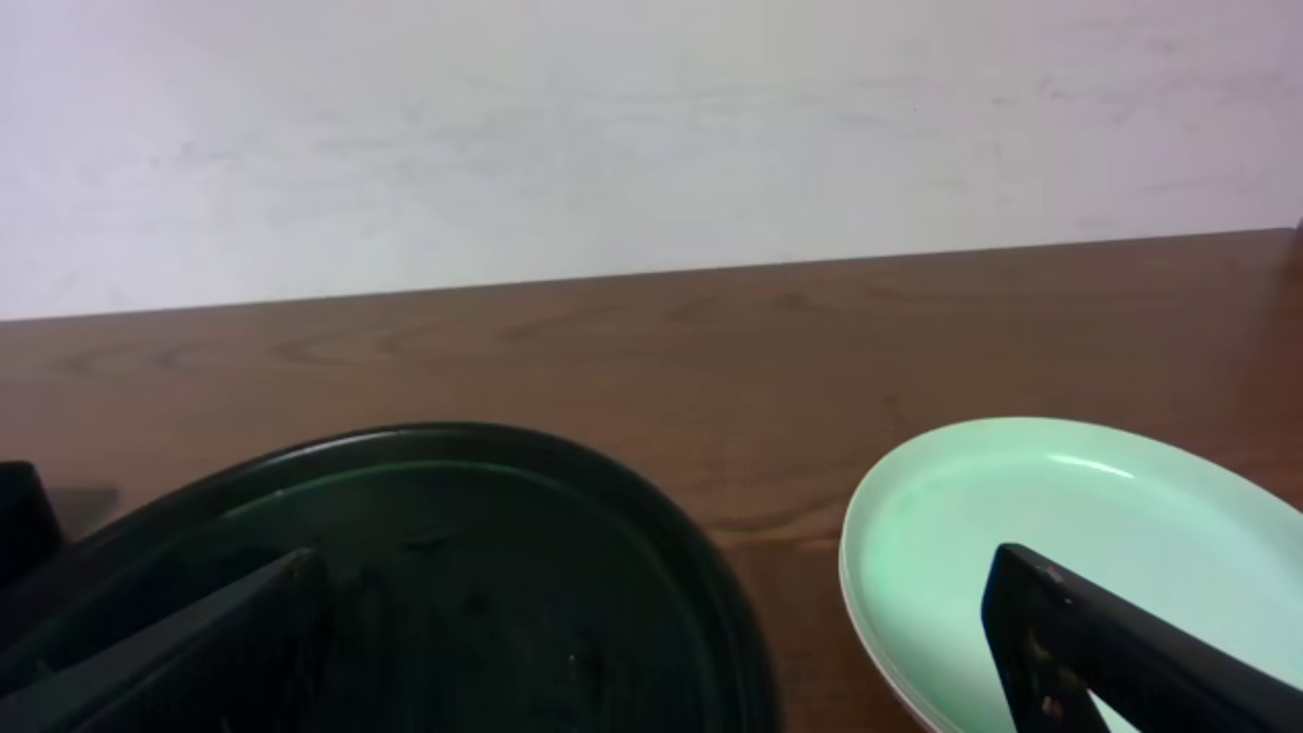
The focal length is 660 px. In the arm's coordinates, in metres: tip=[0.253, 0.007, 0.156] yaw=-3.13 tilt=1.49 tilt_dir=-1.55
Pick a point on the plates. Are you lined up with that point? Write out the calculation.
Plates: at (1059, 508)
Where the gripper would land, going straight down: below the picture
Offset right in the picture: about 0.177 m
Offset up in the picture: about 0.171 m
Picture right, in the arm's axes = (cos(yaw), sin(yaw)) = (cos(-3.13), sin(-3.13)) = (-1.000, -0.012)
Picture up, in the arm's axes = (-sin(yaw), cos(yaw)) = (0.012, -1.000)
Move = offset right * picture right + offset up * picture up = 0.177 * (-1.000, -0.012) + 0.171 * (0.012, -1.000) = (-0.175, -0.173) m
Goal = tip + move = (0.253, 0.007) + (-0.175, -0.173) = (0.078, -0.166) m
Distance to move = sqrt((-0.175)^2 + (-0.173)^2) = 0.246 m
Lined up (within 0.02 m)? 0.246 >= 0.02, so no
